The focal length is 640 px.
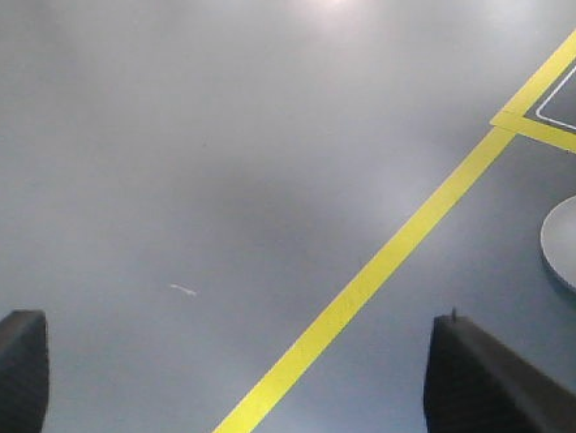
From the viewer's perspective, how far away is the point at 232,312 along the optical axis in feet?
4.406

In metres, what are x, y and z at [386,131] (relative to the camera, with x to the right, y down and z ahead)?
(0.242, -0.210, 1.608)

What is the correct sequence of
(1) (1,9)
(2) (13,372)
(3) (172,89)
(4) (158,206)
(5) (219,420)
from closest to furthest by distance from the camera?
1. (2) (13,372)
2. (5) (219,420)
3. (4) (158,206)
4. (3) (172,89)
5. (1) (1,9)

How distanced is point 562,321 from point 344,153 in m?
0.627

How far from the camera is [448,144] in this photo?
1.532m

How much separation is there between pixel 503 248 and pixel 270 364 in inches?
20.11

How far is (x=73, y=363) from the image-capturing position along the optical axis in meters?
1.338

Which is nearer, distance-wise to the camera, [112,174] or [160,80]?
[112,174]

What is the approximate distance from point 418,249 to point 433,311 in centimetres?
15.0

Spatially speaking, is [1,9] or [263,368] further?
[1,9]

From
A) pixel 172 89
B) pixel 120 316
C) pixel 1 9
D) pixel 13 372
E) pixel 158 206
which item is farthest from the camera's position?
pixel 1 9

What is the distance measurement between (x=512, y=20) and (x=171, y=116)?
3.184 feet

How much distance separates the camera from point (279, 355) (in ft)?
4.111

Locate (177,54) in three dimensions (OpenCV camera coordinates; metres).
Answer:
(-0.354, -0.524, 2.058)

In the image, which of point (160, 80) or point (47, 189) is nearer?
point (47, 189)

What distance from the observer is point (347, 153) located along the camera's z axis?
1.586 meters

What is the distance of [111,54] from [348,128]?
96.6cm

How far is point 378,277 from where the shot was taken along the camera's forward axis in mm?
1323

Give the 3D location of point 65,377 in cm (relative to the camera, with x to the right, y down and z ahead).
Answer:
(-45.8, 33.4, 132.2)

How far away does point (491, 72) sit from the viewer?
166.3cm

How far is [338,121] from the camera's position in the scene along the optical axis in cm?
166.9

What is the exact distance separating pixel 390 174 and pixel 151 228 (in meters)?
0.582

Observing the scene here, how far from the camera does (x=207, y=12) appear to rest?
86.21 inches
